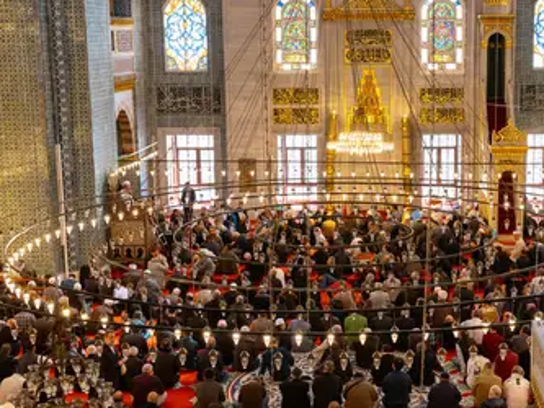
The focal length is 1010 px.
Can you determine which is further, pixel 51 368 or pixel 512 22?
pixel 512 22

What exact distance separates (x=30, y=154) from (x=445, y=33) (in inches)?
315

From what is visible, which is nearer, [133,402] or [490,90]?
[133,402]

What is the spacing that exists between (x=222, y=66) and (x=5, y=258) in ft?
38.5

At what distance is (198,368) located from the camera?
9.64 m

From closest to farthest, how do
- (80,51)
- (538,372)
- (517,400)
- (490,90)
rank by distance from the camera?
1. (538,372)
2. (517,400)
3. (80,51)
4. (490,90)

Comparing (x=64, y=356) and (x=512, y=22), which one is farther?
(x=512, y=22)

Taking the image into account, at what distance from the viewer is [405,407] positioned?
8.83 metres

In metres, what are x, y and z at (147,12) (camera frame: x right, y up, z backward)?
(-2.29, 3.56, -19.07)

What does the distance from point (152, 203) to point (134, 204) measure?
0.48m

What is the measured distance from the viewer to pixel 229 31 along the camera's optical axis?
734 inches

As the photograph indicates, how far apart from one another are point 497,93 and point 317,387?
10.0 meters

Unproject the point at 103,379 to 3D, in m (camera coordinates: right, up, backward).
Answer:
(-1.56, -1.63, -9.49)

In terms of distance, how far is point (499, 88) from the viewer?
1731 cm

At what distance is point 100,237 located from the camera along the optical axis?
49.8 feet

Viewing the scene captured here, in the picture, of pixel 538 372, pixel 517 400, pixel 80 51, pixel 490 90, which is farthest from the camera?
pixel 490 90

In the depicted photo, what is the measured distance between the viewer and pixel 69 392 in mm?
9037

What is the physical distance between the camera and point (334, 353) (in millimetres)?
9325

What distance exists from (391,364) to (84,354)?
120 inches

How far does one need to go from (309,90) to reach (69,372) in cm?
1082

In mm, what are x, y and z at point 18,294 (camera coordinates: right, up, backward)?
(-2197, -792, -8989)

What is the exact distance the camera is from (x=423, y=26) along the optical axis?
18358 millimetres

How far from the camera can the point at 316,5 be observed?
18.7 m
